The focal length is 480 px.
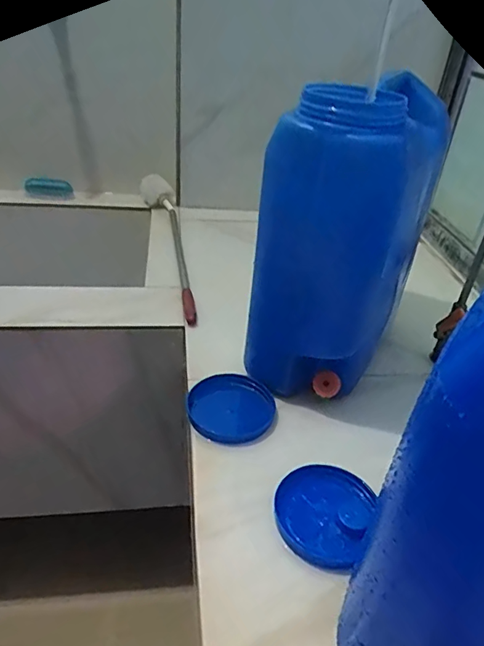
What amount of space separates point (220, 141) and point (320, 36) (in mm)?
354

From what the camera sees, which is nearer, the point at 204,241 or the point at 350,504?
the point at 350,504

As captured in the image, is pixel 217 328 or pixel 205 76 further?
pixel 205 76

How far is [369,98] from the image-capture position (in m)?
0.538

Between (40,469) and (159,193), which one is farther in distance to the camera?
(159,193)

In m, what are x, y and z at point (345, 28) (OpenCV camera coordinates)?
(0.260, -0.738, 1.214)

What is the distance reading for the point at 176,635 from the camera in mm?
1192

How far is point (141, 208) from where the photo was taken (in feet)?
4.085

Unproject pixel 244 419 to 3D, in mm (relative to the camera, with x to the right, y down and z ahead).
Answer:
(3, 132, 662)

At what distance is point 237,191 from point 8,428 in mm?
838

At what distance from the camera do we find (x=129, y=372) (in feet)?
2.938

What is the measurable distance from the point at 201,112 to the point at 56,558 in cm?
113.9

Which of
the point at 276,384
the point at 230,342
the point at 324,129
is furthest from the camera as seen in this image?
the point at 230,342

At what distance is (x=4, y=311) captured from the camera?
88.8 centimetres

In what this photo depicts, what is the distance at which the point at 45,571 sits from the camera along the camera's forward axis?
4.003 ft

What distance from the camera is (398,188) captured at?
0.526 meters

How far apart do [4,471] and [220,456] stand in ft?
1.881

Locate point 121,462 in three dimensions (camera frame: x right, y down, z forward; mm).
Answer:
(-250, 290, 1008)

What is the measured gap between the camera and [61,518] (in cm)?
106.3

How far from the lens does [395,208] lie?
0.540m

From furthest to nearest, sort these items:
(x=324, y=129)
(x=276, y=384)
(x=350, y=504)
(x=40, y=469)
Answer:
(x=40, y=469), (x=276, y=384), (x=350, y=504), (x=324, y=129)

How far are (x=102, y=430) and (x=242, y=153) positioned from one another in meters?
0.772

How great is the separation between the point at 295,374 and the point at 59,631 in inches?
39.41
